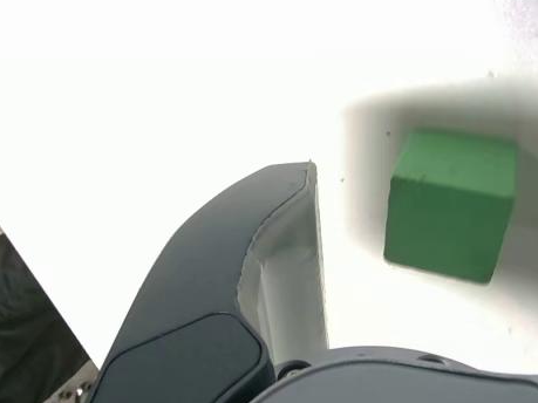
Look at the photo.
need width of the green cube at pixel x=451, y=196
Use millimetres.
39 mm
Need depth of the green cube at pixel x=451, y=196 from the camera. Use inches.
6.0 in
